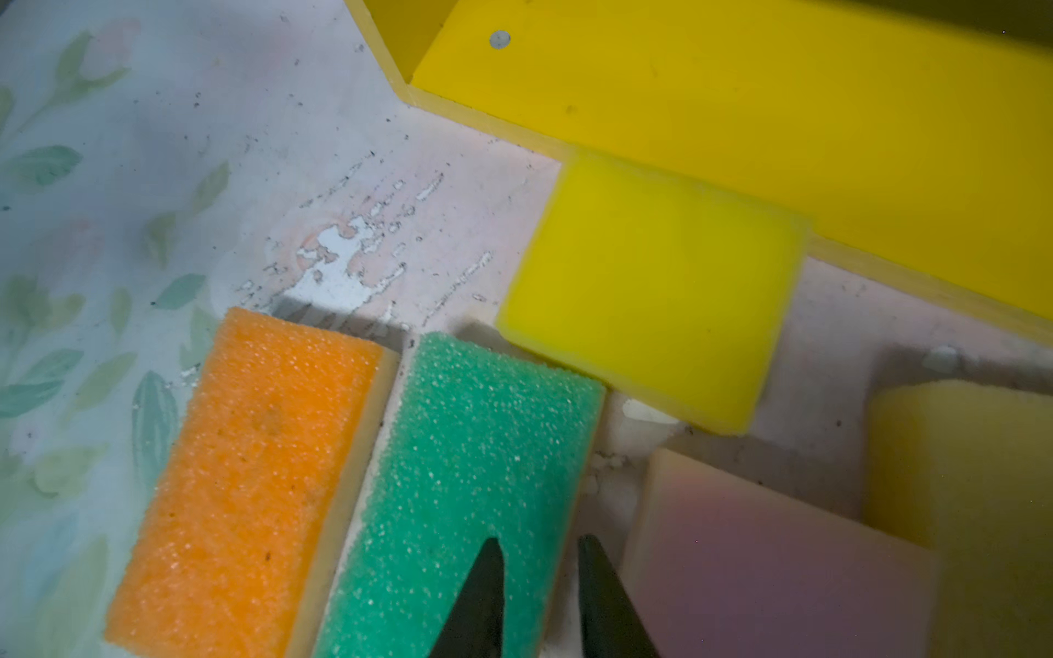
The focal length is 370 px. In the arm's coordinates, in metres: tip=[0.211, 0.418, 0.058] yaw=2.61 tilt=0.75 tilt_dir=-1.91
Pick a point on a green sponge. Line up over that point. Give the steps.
Green sponge: at (484, 455)
Spot straight below the gripper: (547, 532)
Gap right in the picture: about -0.021 m
Gap up in the picture: about 0.022 m
Picture right, in the arm's axes = (cos(yaw), sin(yaw)) = (cos(2.61), sin(2.61)) = (-0.862, 0.507)
Picture up, in the arm's axes = (-sin(yaw), cos(yaw)) = (-0.507, -0.862)
Move = gap right * picture right + gap up * picture up = -0.021 * (-0.862, 0.507) + 0.022 * (-0.507, -0.862) = (0.007, -0.030) m
New position = tip + move = (0.211, 0.418) + (0.007, -0.030) = (0.218, 0.388) m
Length of the move = sqrt(0.007^2 + (-0.030)^2) = 0.031 m
Lined up already (within 0.02 m)? 0.031 >= 0.02, so no
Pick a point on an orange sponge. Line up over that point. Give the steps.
Orange sponge: at (225, 588)
Spot straight below the gripper: (547, 532)
Gap right in the picture: about -0.114 m
Gap up in the picture: about -0.018 m
Picture right, in the arm's axes = (cos(yaw), sin(yaw)) = (cos(2.61), sin(2.61)) = (-0.862, 0.507)
Picture up, in the arm's axes = (-sin(yaw), cos(yaw)) = (-0.507, -0.862)
Move = gap right * picture right + gap up * picture up = -0.114 * (-0.862, 0.507) + (-0.018) * (-0.507, -0.862) = (0.107, -0.042) m
New position = tip + move = (0.211, 0.418) + (0.107, -0.042) = (0.318, 0.376) m
Length of the move = sqrt(0.107^2 + (-0.042)^2) = 0.115 m
Lined up already (within 0.02 m)? 0.115 >= 0.02, so no
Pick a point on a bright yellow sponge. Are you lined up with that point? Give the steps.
Bright yellow sponge: at (649, 293)
Spot straight below the gripper: (547, 532)
Gap right in the picture: about 0.038 m
Gap up in the picture: about 0.072 m
Picture right, in the arm's axes = (cos(yaw), sin(yaw)) = (cos(2.61), sin(2.61)) = (-0.862, 0.507)
Picture up, in the arm's axes = (-sin(yaw), cos(yaw)) = (-0.507, -0.862)
Move = gap right * picture right + gap up * picture up = 0.038 * (-0.862, 0.507) + 0.072 * (-0.507, -0.862) = (-0.069, -0.043) m
New position = tip + move = (0.211, 0.418) + (-0.069, -0.043) = (0.142, 0.375) m
Length of the move = sqrt((-0.069)^2 + (-0.043)^2) = 0.081 m
Lined up (within 0.02 m)? 0.081 >= 0.02, so no
